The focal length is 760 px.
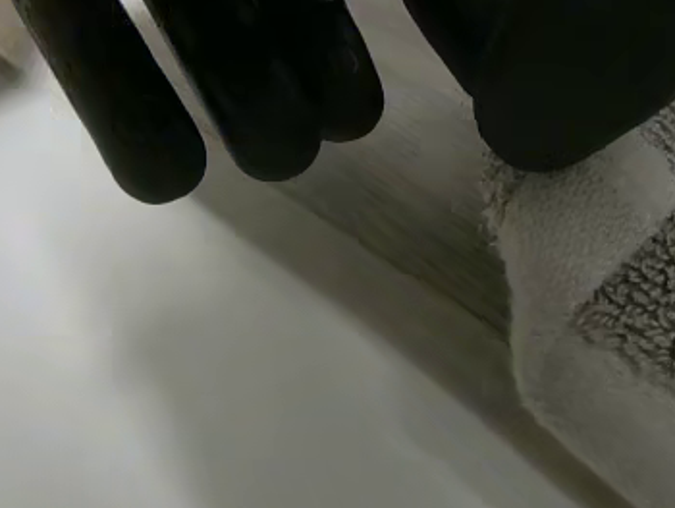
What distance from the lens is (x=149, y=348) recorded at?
0.260 metres

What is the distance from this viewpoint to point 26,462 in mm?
253

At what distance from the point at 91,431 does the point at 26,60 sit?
0.497 ft

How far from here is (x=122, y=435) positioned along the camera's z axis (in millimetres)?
253

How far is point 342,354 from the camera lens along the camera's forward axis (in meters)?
0.253

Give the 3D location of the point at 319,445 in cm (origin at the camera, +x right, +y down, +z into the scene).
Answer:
(-0.6, 6.0, 24.7)

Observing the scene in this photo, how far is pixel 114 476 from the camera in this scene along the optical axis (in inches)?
9.83

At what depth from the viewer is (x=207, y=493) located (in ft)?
0.806

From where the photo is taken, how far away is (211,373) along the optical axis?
0.839 ft

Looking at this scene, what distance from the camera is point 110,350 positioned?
262 mm

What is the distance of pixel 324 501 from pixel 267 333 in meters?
0.056

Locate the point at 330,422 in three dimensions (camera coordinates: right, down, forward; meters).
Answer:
(-0.002, 0.053, 0.249)

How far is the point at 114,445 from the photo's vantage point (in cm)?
25.3

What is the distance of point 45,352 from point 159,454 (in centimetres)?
5.4

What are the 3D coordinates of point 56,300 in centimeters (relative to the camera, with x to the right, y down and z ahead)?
(-9.8, 1.6, 27.1)

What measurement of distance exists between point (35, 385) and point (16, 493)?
0.112 feet

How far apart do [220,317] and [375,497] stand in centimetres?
7.7

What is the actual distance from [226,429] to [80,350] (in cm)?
5.8
